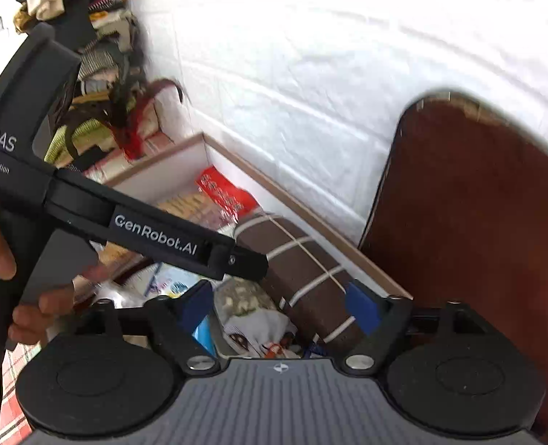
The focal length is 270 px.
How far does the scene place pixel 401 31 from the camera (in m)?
0.108

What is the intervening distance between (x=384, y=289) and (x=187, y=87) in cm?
35.3

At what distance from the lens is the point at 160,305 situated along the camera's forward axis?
0.286 ft

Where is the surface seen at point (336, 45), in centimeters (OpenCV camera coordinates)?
(4.0, -11.5, 14.6)

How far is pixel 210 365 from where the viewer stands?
56 millimetres

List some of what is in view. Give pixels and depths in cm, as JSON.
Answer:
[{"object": "brown case", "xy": [302, 271], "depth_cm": 20.9}]

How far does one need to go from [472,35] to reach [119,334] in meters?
0.187

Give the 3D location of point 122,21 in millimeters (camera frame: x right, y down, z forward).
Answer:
(-269, -352, 322)

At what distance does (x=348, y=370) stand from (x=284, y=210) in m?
0.208

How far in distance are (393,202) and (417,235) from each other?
0.028 meters

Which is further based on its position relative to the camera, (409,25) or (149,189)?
(149,189)

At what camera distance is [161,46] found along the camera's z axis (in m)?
0.331

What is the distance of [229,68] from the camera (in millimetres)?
245

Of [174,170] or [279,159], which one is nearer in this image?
[279,159]

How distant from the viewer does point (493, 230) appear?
4.46 inches

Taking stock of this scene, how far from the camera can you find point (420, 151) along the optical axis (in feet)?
0.435

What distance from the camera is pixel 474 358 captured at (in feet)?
0.155

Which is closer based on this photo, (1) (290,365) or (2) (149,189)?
(1) (290,365)
